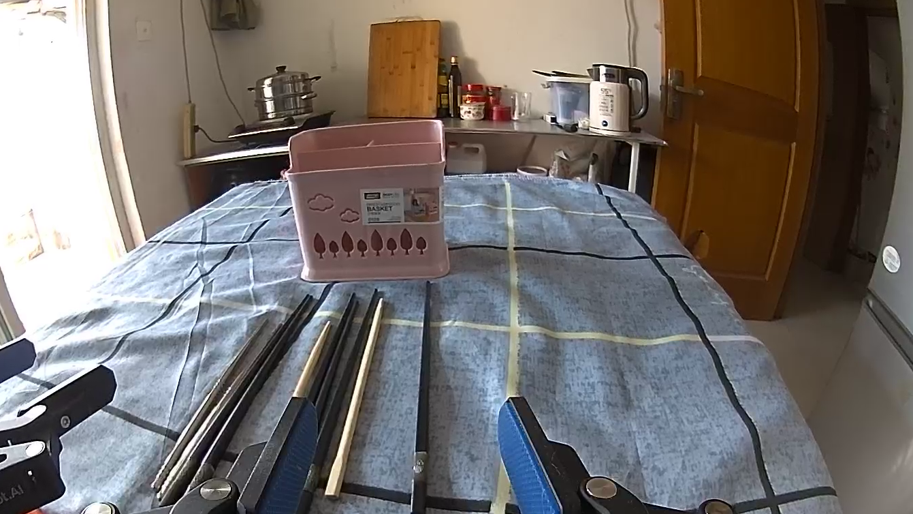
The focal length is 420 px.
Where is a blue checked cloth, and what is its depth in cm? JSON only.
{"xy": [571, 301], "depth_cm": 33.5}
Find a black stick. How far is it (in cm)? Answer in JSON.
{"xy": [424, 366], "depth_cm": 28.2}
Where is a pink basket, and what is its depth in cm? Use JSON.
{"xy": [367, 187], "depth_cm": 36.3}
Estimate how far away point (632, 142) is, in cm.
113.9
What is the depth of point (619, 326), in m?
0.303
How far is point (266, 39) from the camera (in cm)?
163.5
